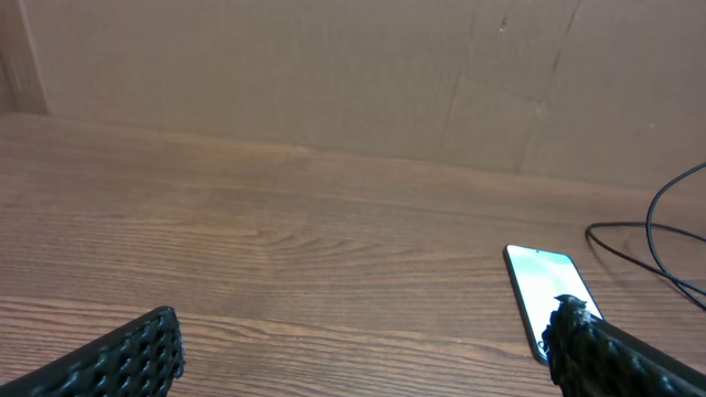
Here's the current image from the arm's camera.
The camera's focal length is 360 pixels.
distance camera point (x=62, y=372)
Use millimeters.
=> Approximately 62 mm.
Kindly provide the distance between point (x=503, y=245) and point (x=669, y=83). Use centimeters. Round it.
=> Approximately 42 cm.
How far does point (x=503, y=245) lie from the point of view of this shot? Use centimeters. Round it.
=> Approximately 43 cm.
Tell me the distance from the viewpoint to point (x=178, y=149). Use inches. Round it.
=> Approximately 22 in.
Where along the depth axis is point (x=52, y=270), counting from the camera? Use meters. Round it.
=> Approximately 0.31 m.
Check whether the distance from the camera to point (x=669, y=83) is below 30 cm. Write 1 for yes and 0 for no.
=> 0
